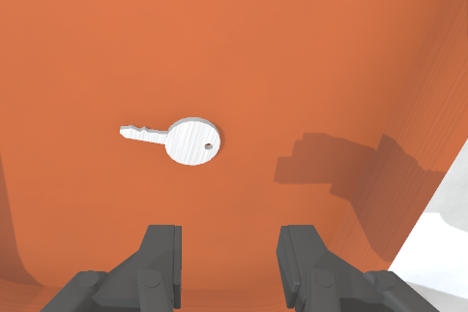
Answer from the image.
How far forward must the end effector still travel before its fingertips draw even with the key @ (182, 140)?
approx. 7.8cm
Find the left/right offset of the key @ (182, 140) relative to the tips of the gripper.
left 1.6cm
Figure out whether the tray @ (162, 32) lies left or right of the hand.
left
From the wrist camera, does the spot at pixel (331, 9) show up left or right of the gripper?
right
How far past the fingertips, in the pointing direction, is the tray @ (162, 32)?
approx. 8.3cm
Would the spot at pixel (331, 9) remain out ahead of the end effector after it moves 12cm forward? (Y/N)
N
